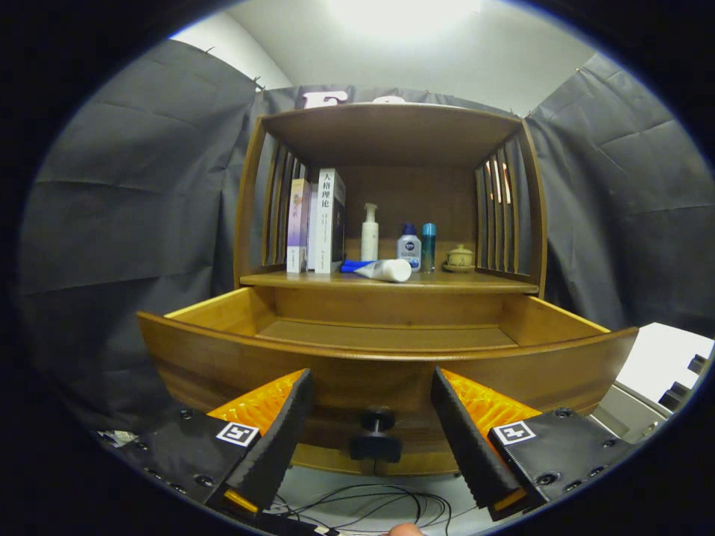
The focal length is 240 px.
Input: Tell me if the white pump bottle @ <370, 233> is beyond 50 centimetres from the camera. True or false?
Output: true
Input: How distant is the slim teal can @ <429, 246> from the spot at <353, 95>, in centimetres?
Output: Approximately 132.5 centimetres.
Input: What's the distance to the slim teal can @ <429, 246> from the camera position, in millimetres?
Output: The depth is 604 millimetres.
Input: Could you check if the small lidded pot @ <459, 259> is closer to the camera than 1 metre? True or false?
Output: true
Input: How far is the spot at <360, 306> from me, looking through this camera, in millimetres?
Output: That's 485 millimetres.
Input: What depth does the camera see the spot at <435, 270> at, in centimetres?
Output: The camera is 67.3 centimetres from the spot at <435, 270>.
